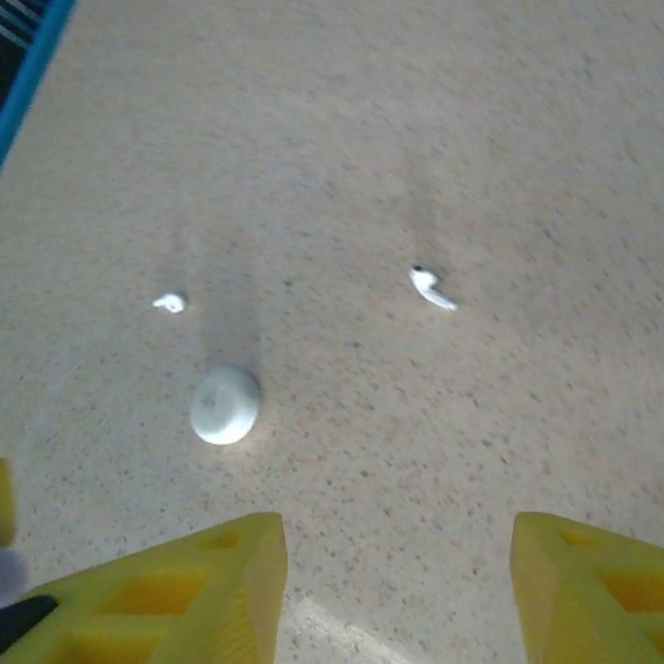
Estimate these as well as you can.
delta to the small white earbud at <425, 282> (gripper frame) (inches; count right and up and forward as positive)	0.7, -1.3, 8.4
